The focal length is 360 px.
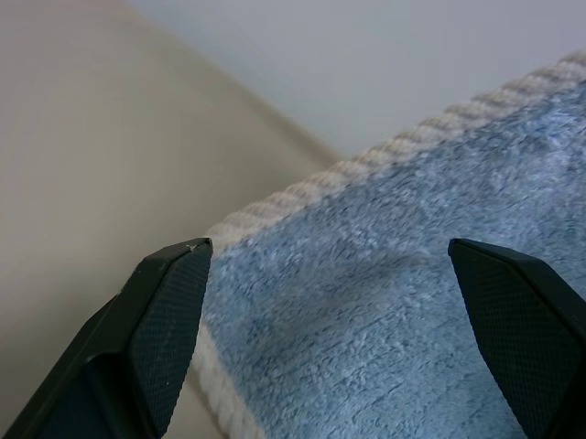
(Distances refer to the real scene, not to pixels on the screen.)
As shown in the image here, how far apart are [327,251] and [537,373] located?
0.06 meters

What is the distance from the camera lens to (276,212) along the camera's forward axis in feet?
0.37

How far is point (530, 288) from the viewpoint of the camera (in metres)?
0.07

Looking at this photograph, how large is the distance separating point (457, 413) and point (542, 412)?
0.08 meters

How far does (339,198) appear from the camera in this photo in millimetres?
114

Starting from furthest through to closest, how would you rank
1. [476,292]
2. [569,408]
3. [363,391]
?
1. [363,391]
2. [476,292]
3. [569,408]

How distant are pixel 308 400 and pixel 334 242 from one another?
0.05m

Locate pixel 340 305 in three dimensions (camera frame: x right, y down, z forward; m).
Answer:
(0.016, 0.028, 0.121)

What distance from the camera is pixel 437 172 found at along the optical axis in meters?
0.11

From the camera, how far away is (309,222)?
0.377 ft

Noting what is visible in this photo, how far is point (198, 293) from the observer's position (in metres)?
0.09

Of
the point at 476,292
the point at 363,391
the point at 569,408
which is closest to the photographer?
the point at 569,408

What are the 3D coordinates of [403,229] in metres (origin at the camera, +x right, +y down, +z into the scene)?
(0.036, 0.003, 0.117)

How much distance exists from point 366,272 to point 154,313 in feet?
0.24

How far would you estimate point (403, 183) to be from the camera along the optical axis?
0.11 metres

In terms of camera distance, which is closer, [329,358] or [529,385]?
[529,385]

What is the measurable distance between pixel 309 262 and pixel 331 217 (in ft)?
0.05

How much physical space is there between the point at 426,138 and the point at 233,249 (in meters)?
0.07

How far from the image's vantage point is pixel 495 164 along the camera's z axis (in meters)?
0.11

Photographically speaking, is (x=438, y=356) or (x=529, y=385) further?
(x=438, y=356)

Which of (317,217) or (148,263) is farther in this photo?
(317,217)

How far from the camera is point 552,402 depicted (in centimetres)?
6.4

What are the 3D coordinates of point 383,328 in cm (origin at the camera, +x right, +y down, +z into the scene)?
(3.1, 3.7, 12.3)
